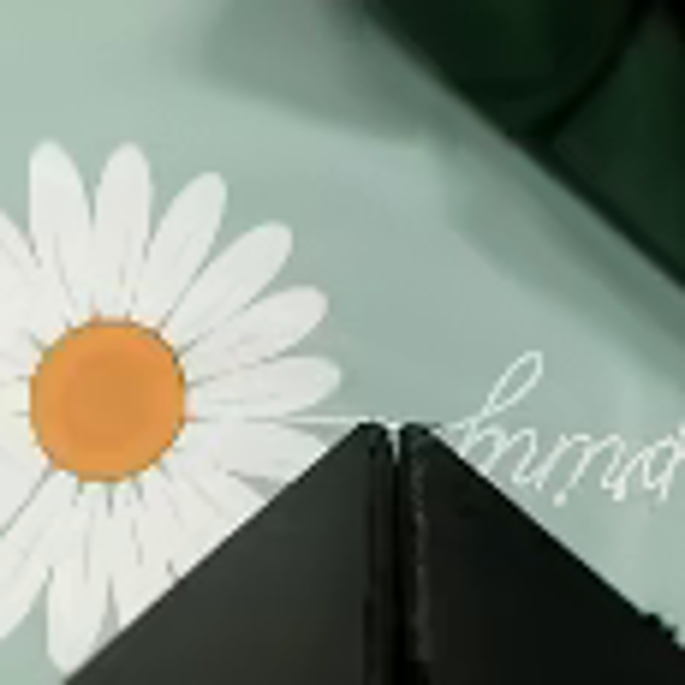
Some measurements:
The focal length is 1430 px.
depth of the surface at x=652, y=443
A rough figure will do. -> approximately 417 millimetres
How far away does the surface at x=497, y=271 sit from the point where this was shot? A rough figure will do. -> approximately 392 millimetres
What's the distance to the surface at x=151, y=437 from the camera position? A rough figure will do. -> approximately 345 millimetres
